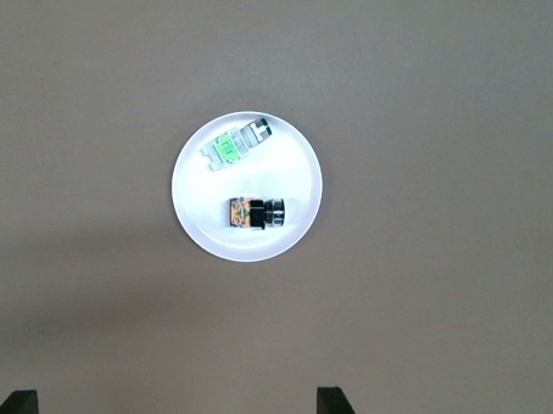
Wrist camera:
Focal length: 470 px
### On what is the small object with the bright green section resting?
It is resting on the round white plate.

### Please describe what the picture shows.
The picture shows a round white plate holding two small component-like objects on a plain greyish-brown surface, with dark gripper tips at the bottom edge.

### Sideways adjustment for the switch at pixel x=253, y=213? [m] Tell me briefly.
Roughly 0.069 m right for the switch at pixel x=253, y=213.

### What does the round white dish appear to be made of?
It appears to be made of smooth plastic or ceramic.

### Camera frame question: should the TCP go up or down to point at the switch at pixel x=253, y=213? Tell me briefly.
Head up to aim at the switch at pixel x=253, y=213.

